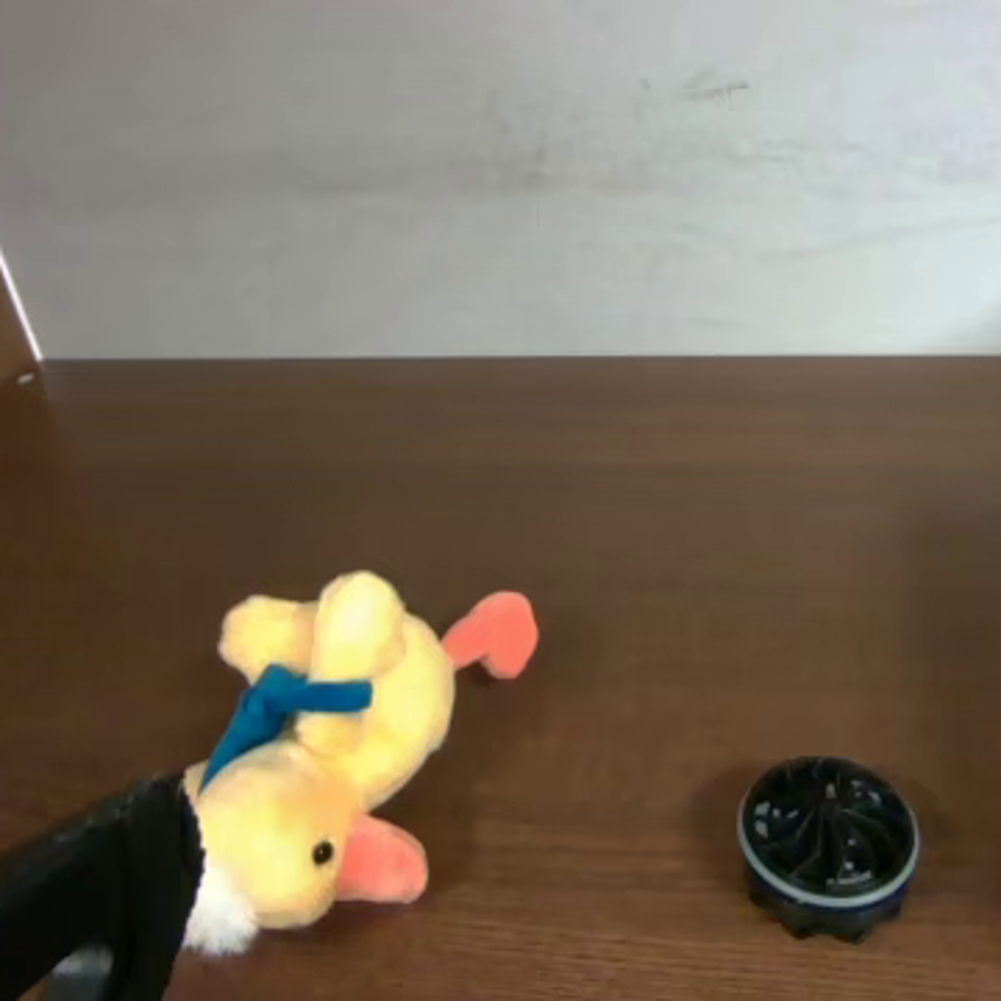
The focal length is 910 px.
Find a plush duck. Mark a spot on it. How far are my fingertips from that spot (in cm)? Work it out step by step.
Where the fingertips would meet: at (623, 822), depth ≈ 9.5 cm
Plush duck: at (343, 663), depth ≈ 27.1 cm
Ahead = object depth − fingertip depth = 27.1 − 9.5 = 17.6 cm
Right of the fingertips ≈ -8.6 cm
Down from the fingertips ≈ 1.4 cm
Distance = √(ahead² + right² + down²) = √(17.6² + (-8.6)² + 1.4²) = 19.6 cm
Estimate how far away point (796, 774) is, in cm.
28.1
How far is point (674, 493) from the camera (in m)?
0.473
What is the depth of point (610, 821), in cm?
30.0
